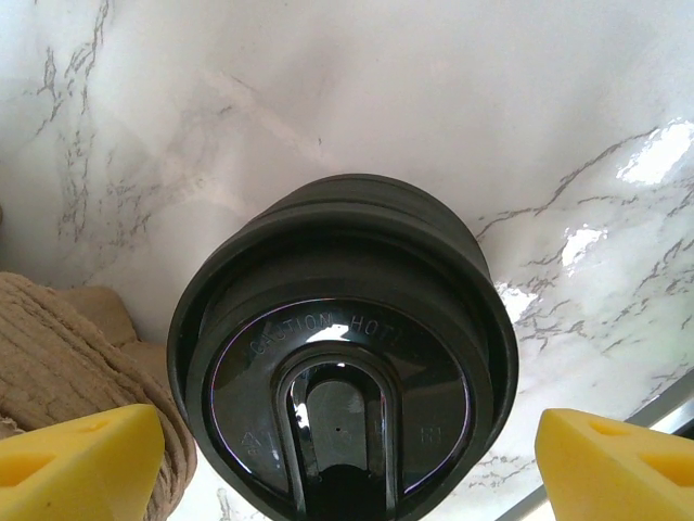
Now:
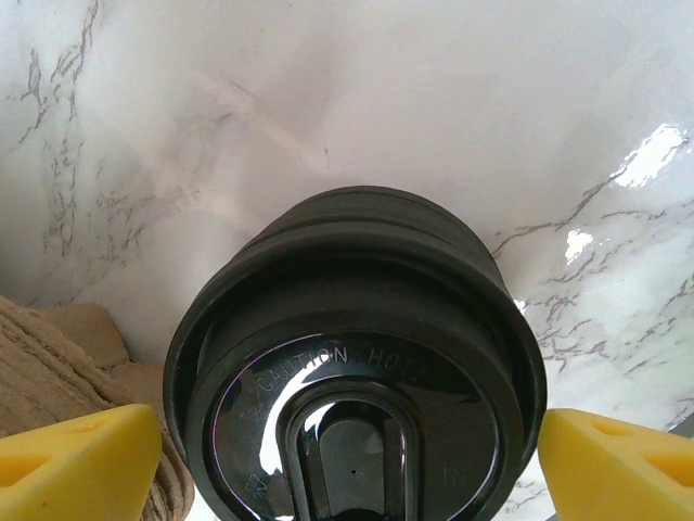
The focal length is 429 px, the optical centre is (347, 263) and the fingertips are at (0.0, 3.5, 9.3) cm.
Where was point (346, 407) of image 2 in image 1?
[330, 369]
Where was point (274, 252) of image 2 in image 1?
[269, 228]
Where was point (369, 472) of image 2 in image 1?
[352, 430]
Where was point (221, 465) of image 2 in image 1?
[219, 422]
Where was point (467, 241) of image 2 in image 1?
[449, 223]
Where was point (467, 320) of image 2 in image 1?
[443, 292]
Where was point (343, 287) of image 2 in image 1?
[328, 260]
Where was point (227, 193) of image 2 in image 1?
[228, 182]
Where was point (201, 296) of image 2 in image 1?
[201, 270]
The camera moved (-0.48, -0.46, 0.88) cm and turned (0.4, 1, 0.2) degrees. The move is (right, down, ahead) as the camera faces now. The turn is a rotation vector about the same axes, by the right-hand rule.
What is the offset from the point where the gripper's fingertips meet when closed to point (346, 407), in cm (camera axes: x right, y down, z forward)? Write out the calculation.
Match in image 1: (330, 369)
Lens distortion: small
With the camera's turn undone = (330, 369) rotated by (-0.4, -1, -0.2) degrees = (323, 372)
Parallax in y = 372 − 407 = -35 px
Pixels from centre = 372 − 263 = 109 px
Depth = (focal length × move down − pixels from centre × move ahead) ÷ parallax = (429 × (-0.46) − 109 × 0.88) ÷ (-35) = (-197.34 − 95.92) ÷ (-35) = -293.26 ÷ (-35) = 8.4 cm
Right of the camera = (x − centre x) × depth ÷ focal length = (346 − 347) × 8.4 ÷ 429 = 0.0 cm
Down from the camera = (y − centre y) × depth ÷ focal length = (407 − 263) × 8.4 ÷ 429 = 2.8 cm
From the fingertips = (right, down, depth) − fingertips = (0.0, 2.8, 8.4) − (0.0, 3.5, 9.3) = (0.0, -0.7, -0.9) cm
Is that point where the fingertips would close? maybe
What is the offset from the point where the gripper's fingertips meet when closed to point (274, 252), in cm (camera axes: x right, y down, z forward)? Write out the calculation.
Match in image 1: (269, 228)
Lens distortion: small
With the camera's turn undone = (269, 228) rotated by (-0.4, -1, -0.2) degrees = (261, 231)
Parallax in y = 231 − 252 = -21 px
Pixels from centre = 231 − 263 = -32 px
Depth = (focal length × move down − pixels from centre × move ahead) ÷ parallax = (429 × (-0.46) − (-32) × 0.88) ÷ (-21) = (-197.34 − (-28.16)) ÷ (-21) = -169.18 ÷ (-21) = 8.1 cm
Right of the camera = (x − centre x) × depth ÷ focal length = (274 − 347) × 8.1 ÷ 429 = -1.4 cm
Down from the camera = (y − centre y) × depth ÷ focal length = (252 − 263) × 8.1 ÷ 429 = -0.2 cm
From the fingertips = (right, down, depth) − fingertips = (-1.4, -0.2, 8.1) − (0.0, 3.5, 9.3) = (-1.4, -3.7, -1.2) cm
Is that point where the fingertips would close? no
